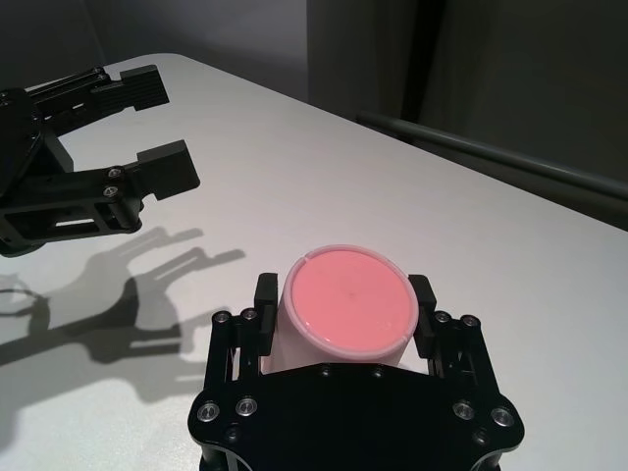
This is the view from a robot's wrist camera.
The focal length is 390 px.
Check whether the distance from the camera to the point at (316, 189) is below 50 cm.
Yes
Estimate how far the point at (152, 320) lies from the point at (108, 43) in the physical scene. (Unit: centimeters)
About 75.6 cm
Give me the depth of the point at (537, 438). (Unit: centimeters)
About 19.4 cm
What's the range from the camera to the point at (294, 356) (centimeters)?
About 15.1 cm
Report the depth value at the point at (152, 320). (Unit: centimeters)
About 24.2 cm
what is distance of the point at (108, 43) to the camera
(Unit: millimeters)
About 767 mm
